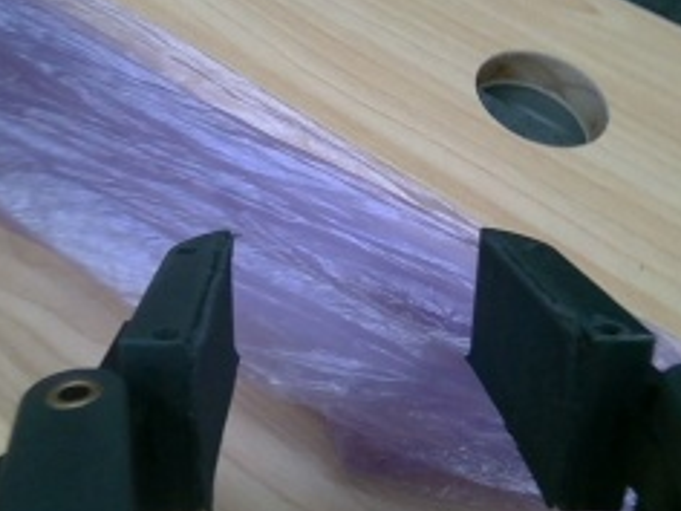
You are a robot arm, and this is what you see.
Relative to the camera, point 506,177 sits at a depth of 21 centimeters.
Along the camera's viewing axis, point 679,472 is 7 centimeters out.
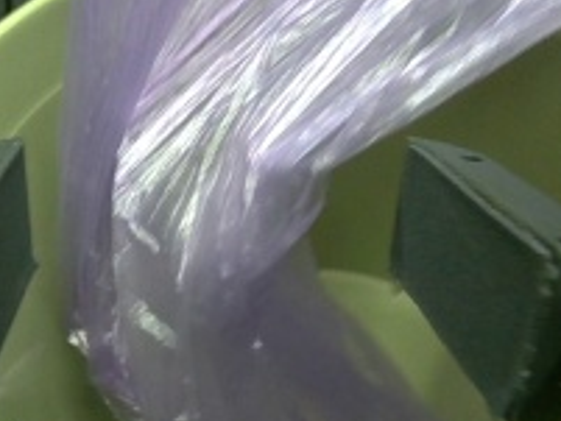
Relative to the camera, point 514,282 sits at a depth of 8 centimeters.
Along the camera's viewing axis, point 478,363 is 9 centimeters out.
